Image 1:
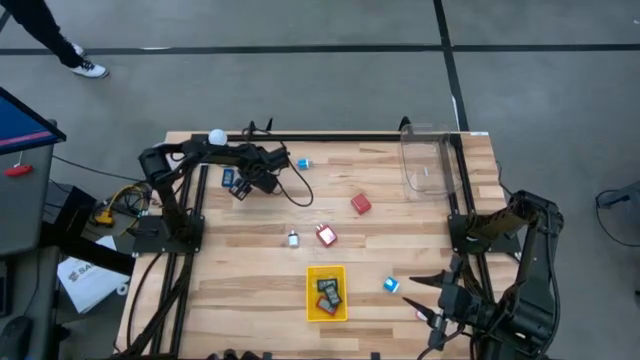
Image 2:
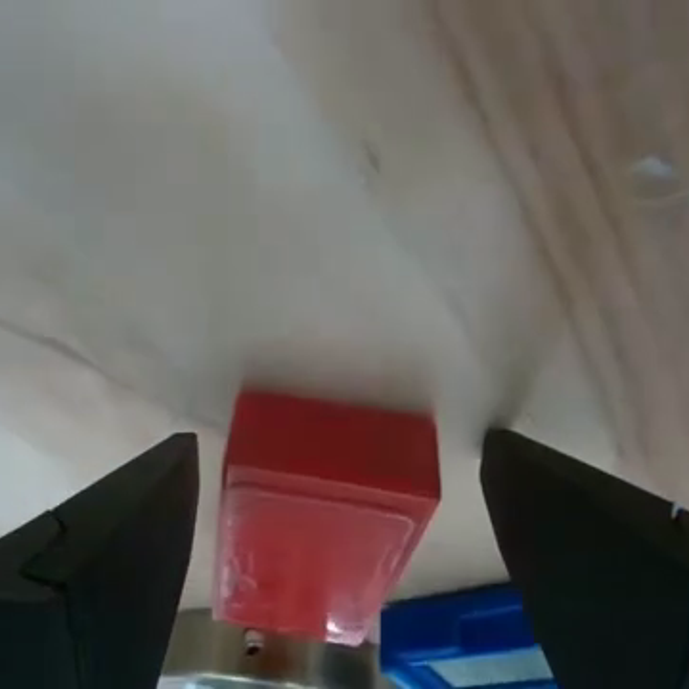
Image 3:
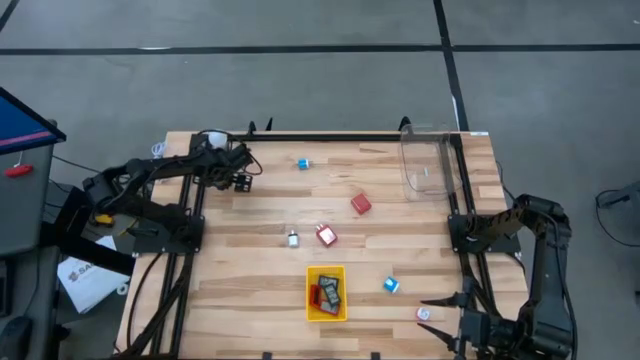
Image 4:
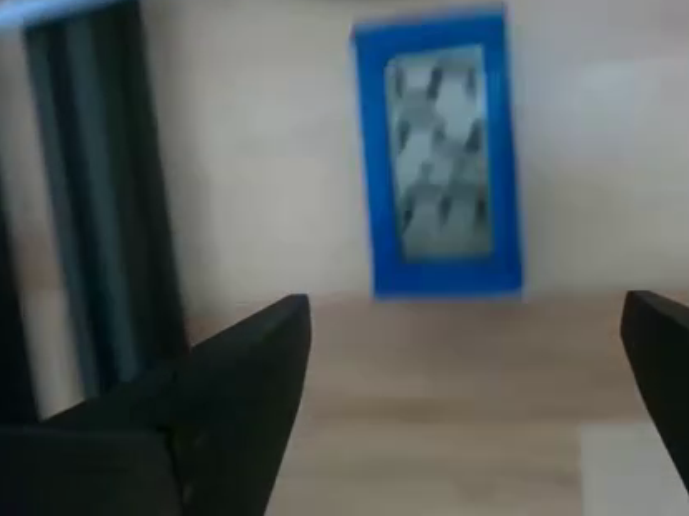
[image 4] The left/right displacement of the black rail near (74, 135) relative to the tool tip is 4 inches left.
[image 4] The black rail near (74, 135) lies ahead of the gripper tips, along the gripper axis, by 2 inches.
